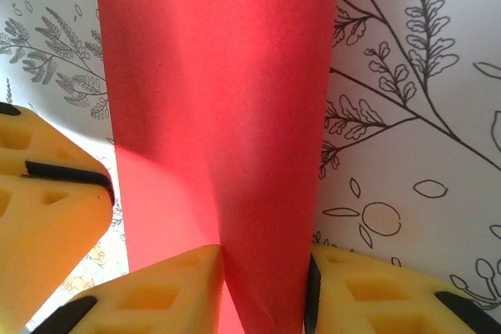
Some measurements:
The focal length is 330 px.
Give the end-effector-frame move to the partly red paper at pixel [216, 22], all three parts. Left: 1.1 centimetres, up: 6.3 centimetres, forward: 1.0 centimetres
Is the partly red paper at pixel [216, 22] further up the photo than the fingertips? Yes
